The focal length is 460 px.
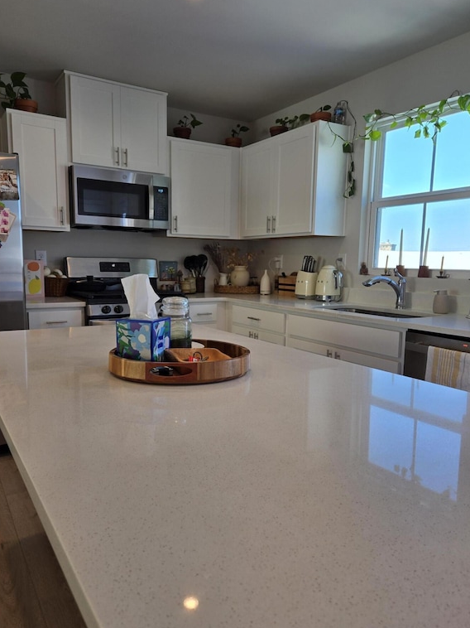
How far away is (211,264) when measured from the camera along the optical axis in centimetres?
445

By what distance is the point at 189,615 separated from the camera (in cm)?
40

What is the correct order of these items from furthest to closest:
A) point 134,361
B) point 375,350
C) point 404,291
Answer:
point 404,291
point 375,350
point 134,361

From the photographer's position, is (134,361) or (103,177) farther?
(103,177)

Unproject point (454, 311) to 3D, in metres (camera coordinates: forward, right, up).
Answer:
(2.83, 1.33, 0.02)

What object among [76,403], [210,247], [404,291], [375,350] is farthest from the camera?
[210,247]

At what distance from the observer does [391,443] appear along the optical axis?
30.8 inches

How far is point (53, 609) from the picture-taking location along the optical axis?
5.07 ft

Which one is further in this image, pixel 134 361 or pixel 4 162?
pixel 4 162

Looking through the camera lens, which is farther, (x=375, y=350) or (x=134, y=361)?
(x=375, y=350)

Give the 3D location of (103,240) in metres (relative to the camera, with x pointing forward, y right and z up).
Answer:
(3.85, -1.10, 0.61)

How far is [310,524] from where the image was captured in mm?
538

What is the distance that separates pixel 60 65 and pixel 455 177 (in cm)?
271

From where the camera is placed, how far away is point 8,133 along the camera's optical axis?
3.12 metres

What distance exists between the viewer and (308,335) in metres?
3.01

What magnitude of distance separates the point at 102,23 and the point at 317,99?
178 cm

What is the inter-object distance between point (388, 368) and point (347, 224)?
1.45 meters

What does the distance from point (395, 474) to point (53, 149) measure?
3294 millimetres

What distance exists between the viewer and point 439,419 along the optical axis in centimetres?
92

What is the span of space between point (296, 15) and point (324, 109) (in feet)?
3.40

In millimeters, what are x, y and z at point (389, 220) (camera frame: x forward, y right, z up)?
(3323, 1091, 657)

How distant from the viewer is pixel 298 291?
3676 millimetres

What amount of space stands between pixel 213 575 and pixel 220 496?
0.50 feet
